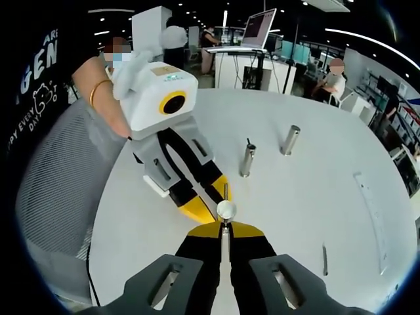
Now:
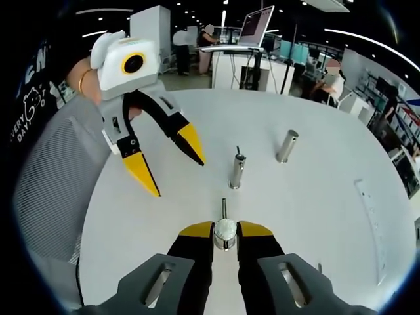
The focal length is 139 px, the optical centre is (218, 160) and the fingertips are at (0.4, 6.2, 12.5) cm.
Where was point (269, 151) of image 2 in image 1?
[274, 143]
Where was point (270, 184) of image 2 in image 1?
[276, 172]
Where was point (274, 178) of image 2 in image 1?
[279, 168]
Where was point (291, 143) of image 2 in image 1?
[294, 137]
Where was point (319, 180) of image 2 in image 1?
[320, 171]
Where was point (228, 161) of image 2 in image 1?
[237, 152]
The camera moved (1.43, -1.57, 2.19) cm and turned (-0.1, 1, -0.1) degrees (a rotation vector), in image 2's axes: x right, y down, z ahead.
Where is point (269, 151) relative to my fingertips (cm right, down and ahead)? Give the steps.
Same point in image 1: (274, 143)
Lens distortion: small
Corrected for the turn = (274, 143) rotated by (0.1, -1, 0.1) degrees = (271, 143)
Parallax in y = 143 − 151 = -8 px, too small to triangulate
Depth ≈ 26.6 cm
Right of the camera ≈ 10.2 cm
Down from the camera ≈ -1.8 cm
Offset = (right, down, depth) − fingertips = (10.2, -1.8, 26.6) − (0.4, 6.2, 12.5) = (9.8, -8.0, 14.1) cm
Between the fingers? no
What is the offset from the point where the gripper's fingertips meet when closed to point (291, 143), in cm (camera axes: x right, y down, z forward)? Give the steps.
Same point in image 1: (294, 137)
Lens distortion: too large to triangulate
Depth ≈ 21.3 cm
Right of the camera ≈ 12.4 cm
Down from the camera ≈ -2.8 cm
Offset = (right, down, depth) − fingertips = (12.4, -2.8, 21.3) − (0.4, 6.2, 12.5) = (12.0, -9.0, 8.8) cm
Between the fingers? no
